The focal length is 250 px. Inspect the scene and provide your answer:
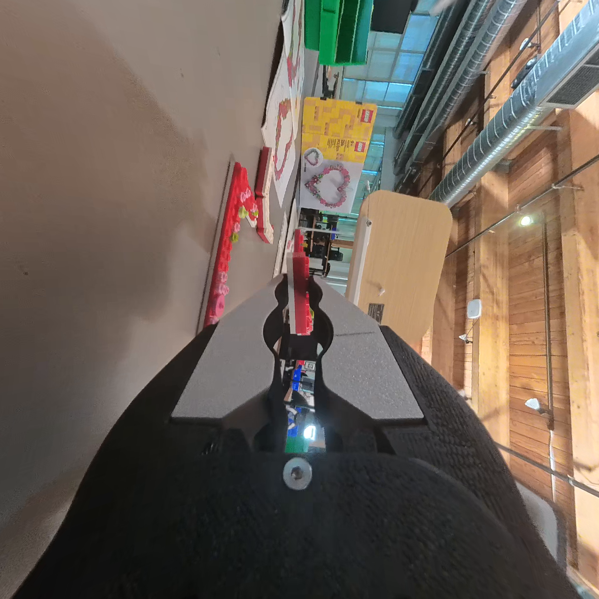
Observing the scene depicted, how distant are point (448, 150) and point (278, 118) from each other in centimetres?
592.9

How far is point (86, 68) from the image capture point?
72 millimetres

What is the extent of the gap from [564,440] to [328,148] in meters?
3.528

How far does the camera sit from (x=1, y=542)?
6.8 centimetres

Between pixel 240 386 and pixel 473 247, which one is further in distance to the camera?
pixel 473 247

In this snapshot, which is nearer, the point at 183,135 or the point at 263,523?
the point at 263,523

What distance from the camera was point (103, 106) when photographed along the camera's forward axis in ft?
0.260

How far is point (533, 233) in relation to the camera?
3.125 metres

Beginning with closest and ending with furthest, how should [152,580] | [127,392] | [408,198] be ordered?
[152,580], [127,392], [408,198]

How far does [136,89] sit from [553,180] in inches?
171.21

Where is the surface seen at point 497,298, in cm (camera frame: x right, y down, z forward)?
(265.6, -1.5, 336.7)

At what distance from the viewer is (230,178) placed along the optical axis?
0.187 meters

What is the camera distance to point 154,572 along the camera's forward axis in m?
0.039

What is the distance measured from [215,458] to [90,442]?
0.075 metres

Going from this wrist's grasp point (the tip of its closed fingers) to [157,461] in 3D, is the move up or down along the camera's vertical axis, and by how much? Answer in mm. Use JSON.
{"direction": "down", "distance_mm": 50}

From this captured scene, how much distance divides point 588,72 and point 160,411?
345.0 cm

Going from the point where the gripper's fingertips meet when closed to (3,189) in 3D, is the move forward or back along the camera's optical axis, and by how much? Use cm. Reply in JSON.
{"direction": "back", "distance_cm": 9.5}

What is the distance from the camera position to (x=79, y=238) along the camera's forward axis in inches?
3.06

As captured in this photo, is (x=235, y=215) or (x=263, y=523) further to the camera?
(x=235, y=215)

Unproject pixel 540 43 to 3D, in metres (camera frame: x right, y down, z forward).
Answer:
(3.200, -3.407, 3.341)

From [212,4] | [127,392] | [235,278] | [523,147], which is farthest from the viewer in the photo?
[523,147]

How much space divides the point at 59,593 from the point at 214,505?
23 mm

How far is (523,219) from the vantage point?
2972mm

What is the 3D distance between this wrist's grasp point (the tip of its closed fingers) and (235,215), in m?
0.075

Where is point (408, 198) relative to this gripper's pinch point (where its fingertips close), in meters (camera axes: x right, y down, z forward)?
(0.242, -0.211, 0.405)

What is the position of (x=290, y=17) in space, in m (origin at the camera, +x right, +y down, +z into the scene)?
(-0.010, -0.311, 0.278)

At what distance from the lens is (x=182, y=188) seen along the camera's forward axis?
128 mm
